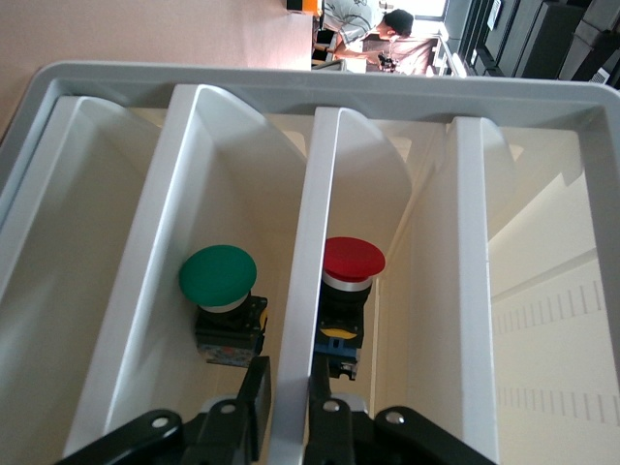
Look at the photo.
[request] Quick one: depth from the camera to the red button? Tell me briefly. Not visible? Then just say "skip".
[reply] 19.9 cm from the camera.
